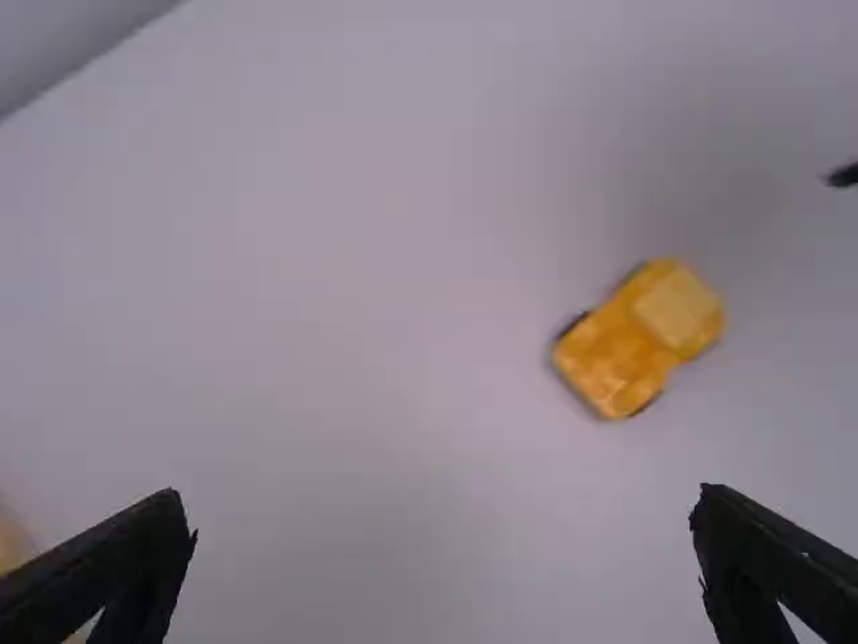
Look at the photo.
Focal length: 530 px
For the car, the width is 2.0 in.
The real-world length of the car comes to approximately 3.7 in.
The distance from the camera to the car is 11.4 in.
